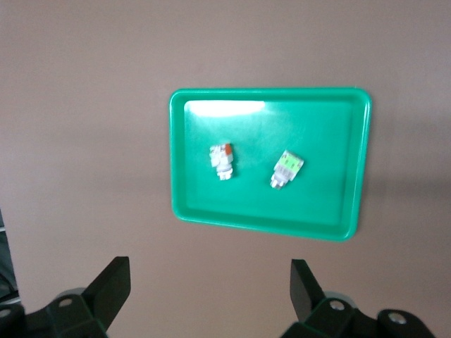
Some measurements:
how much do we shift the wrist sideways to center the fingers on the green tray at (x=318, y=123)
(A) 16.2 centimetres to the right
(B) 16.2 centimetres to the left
(A) 16.2 centimetres to the right
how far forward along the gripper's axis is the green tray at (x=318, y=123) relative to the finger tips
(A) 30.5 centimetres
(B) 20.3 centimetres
(A) 30.5 centimetres
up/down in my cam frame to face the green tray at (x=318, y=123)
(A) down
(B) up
(B) up
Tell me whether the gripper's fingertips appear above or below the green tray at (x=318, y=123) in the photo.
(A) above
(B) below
(B) below
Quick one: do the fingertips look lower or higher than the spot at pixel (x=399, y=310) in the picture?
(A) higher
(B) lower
(A) higher
